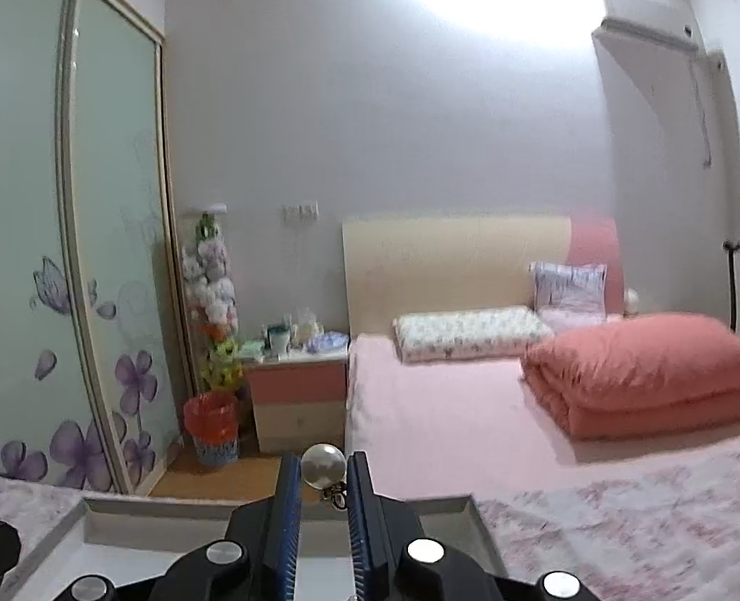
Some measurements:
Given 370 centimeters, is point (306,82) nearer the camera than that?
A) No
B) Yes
B)
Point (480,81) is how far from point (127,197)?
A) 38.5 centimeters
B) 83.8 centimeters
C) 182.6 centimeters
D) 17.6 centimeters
C)
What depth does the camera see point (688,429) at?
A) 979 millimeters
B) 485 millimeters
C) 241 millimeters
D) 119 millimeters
A)
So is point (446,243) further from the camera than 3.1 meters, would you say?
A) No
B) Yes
A)
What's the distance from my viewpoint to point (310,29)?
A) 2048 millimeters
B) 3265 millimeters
A)
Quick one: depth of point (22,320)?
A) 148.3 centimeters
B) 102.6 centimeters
B)
